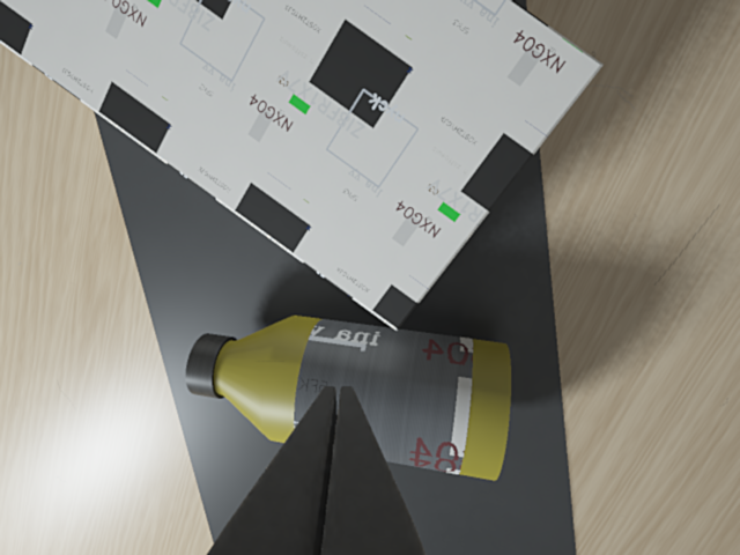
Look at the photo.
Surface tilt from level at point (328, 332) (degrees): 77
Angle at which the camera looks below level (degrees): 73
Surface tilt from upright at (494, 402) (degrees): 57
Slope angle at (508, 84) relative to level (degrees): 0
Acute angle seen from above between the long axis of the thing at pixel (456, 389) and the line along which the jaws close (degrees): 5
